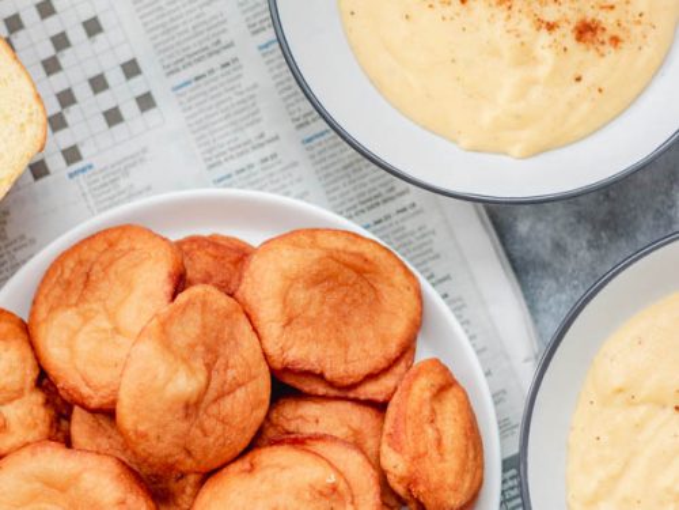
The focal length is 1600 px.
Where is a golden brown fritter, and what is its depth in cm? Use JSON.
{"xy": [193, 385], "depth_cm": 59.7}
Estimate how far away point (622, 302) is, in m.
0.642
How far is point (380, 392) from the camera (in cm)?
63.8
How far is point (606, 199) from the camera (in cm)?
70.1
